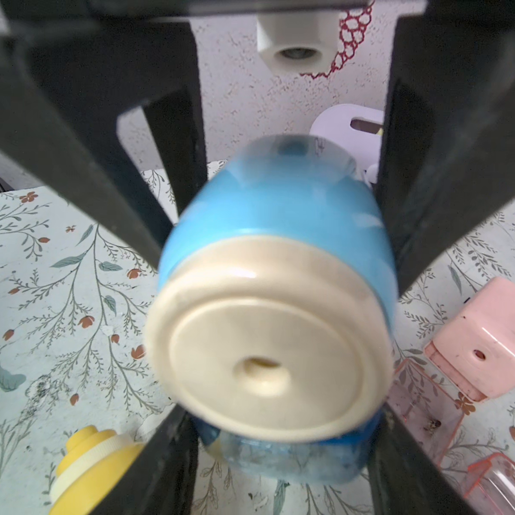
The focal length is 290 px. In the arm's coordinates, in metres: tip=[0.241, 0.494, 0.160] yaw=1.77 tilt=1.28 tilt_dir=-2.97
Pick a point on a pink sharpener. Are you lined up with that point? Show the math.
Pink sharpener: pixel (487, 349)
Going straight down, the gripper lands at: (283, 417)
Gap right in the image ≈ 0.146 m
Gap up in the image ≈ 0.068 m
Image right, in the arm's axes = (cos(yaw), sin(yaw)) = (cos(1.77), sin(1.77)) = (-0.198, 0.980)
Image up, in the arm's axes = (-sin(yaw), cos(yaw)) = (-0.980, -0.198)
Move = gap right × image right + gap up × image up = 0.146 × (-0.198, 0.980) + 0.068 × (-0.980, -0.198) = (-0.096, 0.130) m
Target = tip + move = (0.241, 0.494) + (-0.096, 0.130) = (0.145, 0.624) m
Length of the move = √((-0.096)² + 0.130²) = 0.162 m
Lined up (within 0.02 m)? 0.162 ≥ 0.02, so no
